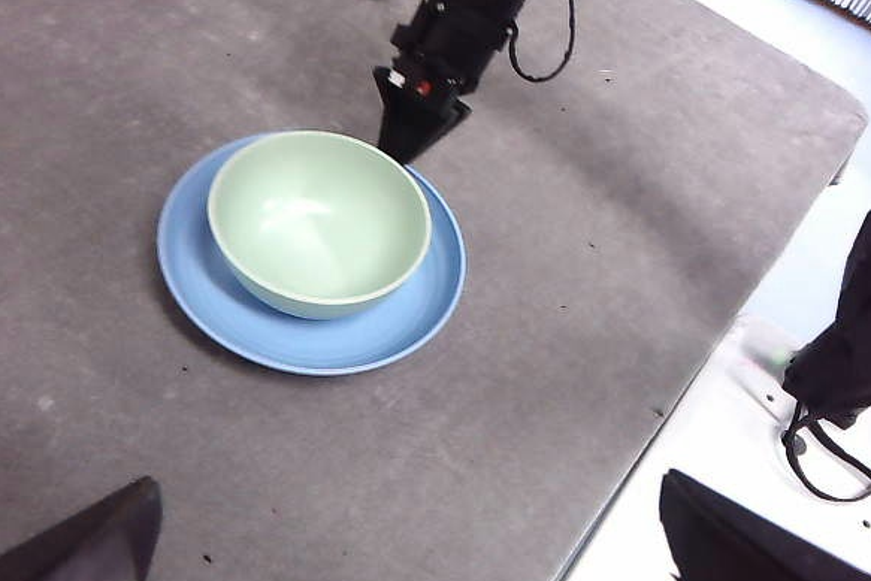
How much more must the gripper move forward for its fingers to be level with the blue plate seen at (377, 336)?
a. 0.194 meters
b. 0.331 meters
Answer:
b
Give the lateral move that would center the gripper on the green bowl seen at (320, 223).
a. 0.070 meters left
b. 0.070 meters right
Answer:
a
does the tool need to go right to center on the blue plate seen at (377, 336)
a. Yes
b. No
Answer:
b
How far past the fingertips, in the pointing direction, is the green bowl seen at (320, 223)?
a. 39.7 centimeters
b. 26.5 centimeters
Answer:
a
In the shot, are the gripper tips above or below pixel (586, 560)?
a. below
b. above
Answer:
b
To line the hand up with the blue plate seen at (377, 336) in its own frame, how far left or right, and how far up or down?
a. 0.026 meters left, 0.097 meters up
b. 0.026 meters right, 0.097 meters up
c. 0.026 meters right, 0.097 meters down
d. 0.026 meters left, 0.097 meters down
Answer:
d
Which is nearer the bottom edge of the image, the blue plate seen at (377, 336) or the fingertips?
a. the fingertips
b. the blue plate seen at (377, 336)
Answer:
a
